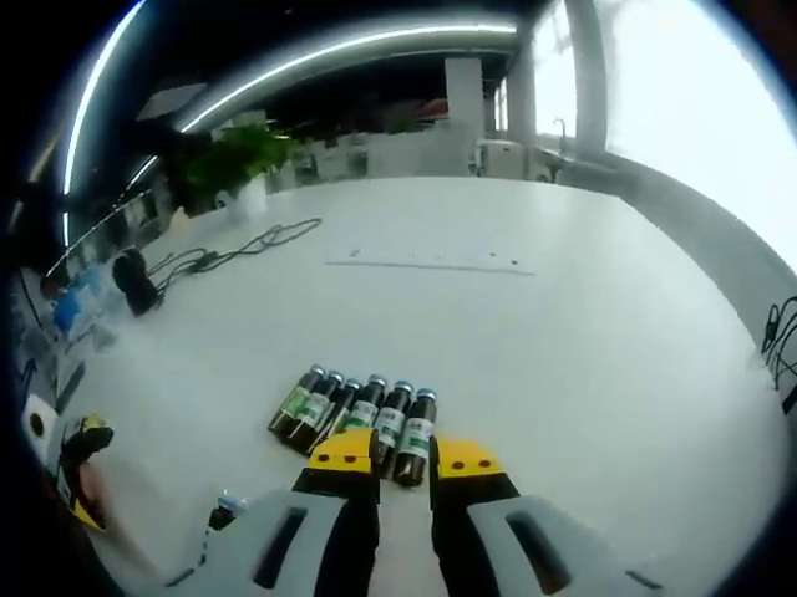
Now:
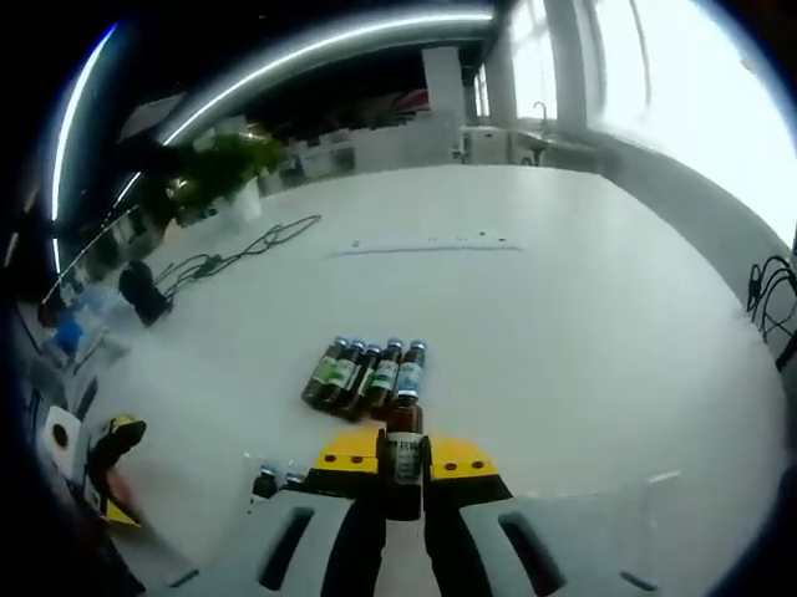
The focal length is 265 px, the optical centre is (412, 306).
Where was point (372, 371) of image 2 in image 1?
[347, 412]
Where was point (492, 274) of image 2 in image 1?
[498, 302]
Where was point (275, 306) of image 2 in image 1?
[260, 316]
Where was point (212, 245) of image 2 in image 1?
[211, 240]
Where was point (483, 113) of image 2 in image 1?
[502, 127]
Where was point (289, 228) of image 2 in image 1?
[289, 229]
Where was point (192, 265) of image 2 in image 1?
[188, 259]
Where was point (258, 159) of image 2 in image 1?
[268, 156]
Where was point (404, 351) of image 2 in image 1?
[387, 391]
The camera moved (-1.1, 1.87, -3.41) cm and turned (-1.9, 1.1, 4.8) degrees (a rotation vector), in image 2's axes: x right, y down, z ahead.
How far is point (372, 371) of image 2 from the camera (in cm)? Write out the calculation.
Match in image 1: (347, 412)
Lens distortion: too large to triangulate
Estimated depth ≈ 21.0 cm
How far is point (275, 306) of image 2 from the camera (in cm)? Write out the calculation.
Match in image 1: (260, 316)
Lens distortion: too large to triangulate
Estimated depth ≈ 32.4 cm
